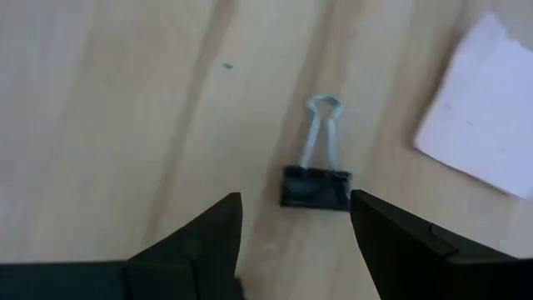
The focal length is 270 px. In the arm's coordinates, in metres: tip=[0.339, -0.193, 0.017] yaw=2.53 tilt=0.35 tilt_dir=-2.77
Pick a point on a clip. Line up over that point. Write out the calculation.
Clip: at (315, 185)
Where the gripper would land: (283, 191)
Offset right in the picture ≈ 0.015 m
Offset up in the picture ≈ 0.002 m
Picture right, in the arm's axes = (cos(yaw), sin(yaw)) = (cos(2.53), sin(2.53)) = (-0.819, 0.574)
Picture up, in the arm's axes = (-sin(yaw), cos(yaw)) = (-0.574, -0.819)
Move = offset right * picture right + offset up * picture up = 0.015 * (-0.819, 0.574) + 0.002 * (-0.574, -0.819) = (-0.013, 0.007) m
Goal = tip + move = (0.339, -0.193) + (-0.013, 0.007) = (0.326, -0.186) m
Distance to move = sqrt((-0.013)^2 + 0.007^2) = 0.015 m
Lined up already (within 0.02 m)? 0.015 < 0.02, so yes
